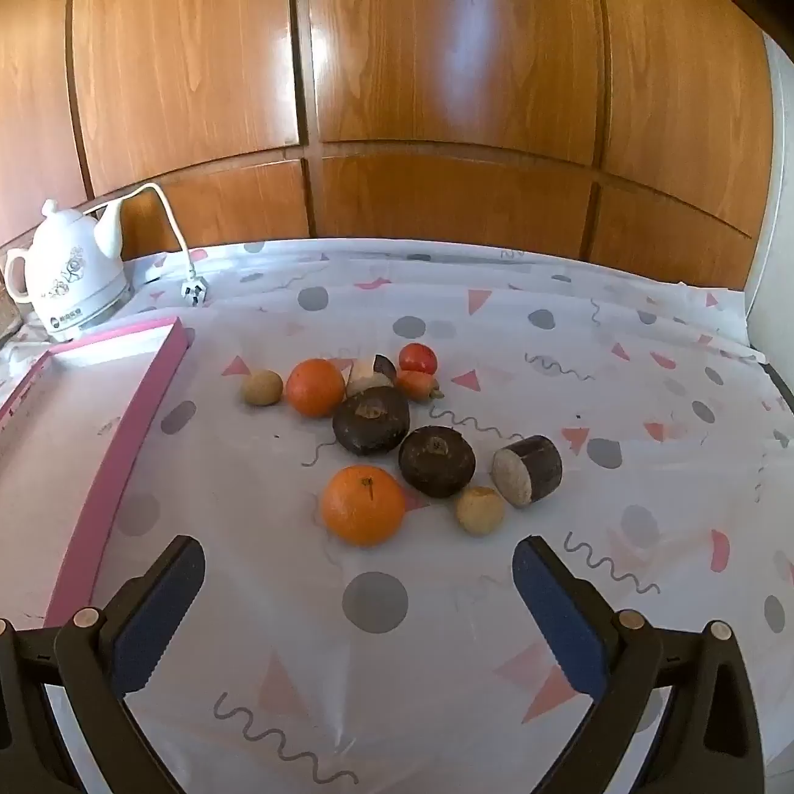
Real-world size, the orange at (364, 506) vs the small tan fruit at (479, 508): the larger one is the orange.
As the camera sees it, getting the orange at (364, 506) to the small tan fruit at (479, 508) takes a move of 0.058 metres right, 0.004 metres down and 0.007 metres forward.
